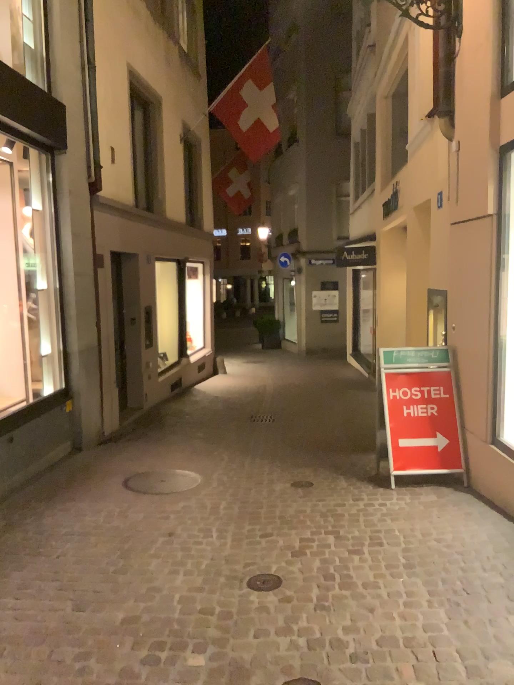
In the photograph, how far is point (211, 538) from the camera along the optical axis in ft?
12.7

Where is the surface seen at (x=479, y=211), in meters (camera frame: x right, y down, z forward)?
(1.68, -0.93, 4.32)

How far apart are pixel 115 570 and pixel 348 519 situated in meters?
1.64

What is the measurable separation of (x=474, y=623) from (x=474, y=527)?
1.16 m

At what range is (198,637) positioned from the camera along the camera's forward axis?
9.02ft

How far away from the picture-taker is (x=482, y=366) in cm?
449

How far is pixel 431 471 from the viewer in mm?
4832

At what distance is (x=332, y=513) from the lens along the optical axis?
4.21 metres

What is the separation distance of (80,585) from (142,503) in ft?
4.28

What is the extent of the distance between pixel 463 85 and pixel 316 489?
3345 millimetres

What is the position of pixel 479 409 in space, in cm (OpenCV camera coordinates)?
(176, 59, 452)

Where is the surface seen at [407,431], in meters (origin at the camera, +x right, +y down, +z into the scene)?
(1.28, 0.81, 4.86)

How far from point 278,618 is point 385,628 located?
53 cm

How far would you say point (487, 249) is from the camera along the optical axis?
4.32m

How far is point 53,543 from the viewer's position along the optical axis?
3.78 m

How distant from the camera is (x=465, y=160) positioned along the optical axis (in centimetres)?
437

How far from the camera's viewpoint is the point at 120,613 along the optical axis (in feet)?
9.68
